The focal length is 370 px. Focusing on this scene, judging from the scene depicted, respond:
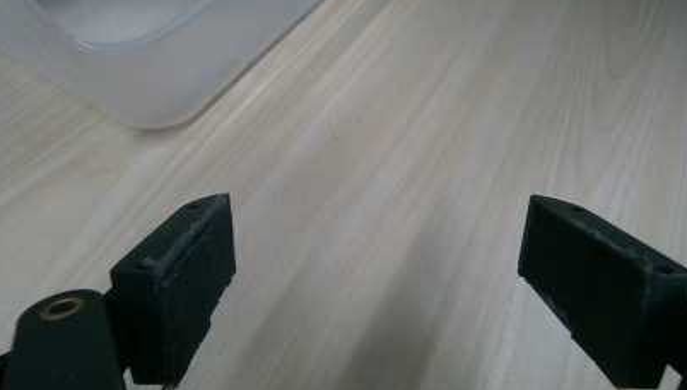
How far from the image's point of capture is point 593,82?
19.4 cm

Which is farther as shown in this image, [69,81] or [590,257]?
[69,81]

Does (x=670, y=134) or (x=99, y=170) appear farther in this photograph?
(x=670, y=134)

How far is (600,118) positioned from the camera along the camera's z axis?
182mm

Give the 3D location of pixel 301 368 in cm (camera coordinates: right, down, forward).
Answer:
(-1.4, 5.6, 12.1)

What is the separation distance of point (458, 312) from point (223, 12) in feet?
0.45

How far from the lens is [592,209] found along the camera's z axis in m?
0.16

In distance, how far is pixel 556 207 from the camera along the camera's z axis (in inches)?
2.96

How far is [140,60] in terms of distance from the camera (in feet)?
0.38

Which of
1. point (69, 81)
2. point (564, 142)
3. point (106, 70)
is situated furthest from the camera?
point (564, 142)

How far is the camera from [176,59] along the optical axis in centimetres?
12.6

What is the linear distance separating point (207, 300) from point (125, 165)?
0.325 feet

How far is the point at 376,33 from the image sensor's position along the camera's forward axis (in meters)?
0.20

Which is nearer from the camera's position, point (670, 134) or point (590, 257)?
point (590, 257)

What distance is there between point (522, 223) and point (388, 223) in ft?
0.18

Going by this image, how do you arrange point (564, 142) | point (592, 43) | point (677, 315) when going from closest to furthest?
point (677, 315), point (564, 142), point (592, 43)

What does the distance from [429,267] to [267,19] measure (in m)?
0.13

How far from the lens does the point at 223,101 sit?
169mm

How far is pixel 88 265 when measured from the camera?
5.14 inches

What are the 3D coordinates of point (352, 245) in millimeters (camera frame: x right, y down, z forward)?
(4, 19, 142)

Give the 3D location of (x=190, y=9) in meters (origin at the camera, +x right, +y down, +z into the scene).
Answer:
(-0.050, -0.061, 0.121)

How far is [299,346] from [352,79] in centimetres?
12.3

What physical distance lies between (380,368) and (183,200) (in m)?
0.10
